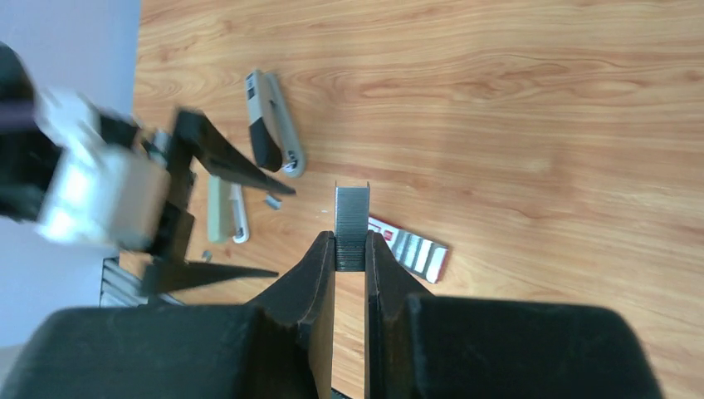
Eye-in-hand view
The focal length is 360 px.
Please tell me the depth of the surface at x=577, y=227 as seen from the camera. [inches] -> 11.6 inches
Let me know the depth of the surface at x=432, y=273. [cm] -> 35.5 centimeters
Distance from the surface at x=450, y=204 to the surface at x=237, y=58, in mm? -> 391 millimeters
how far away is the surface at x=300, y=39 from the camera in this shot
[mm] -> 468 millimeters
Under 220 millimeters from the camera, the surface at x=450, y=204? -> No
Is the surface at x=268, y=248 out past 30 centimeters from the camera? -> Yes
